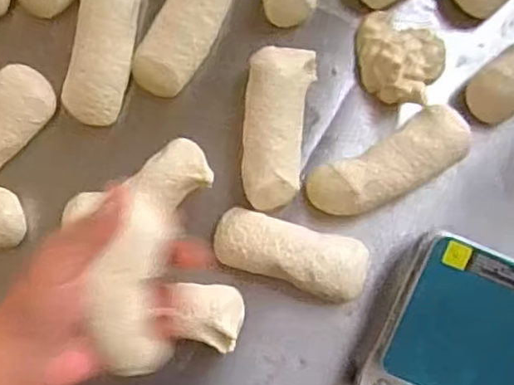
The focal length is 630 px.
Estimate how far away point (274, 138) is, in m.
0.424
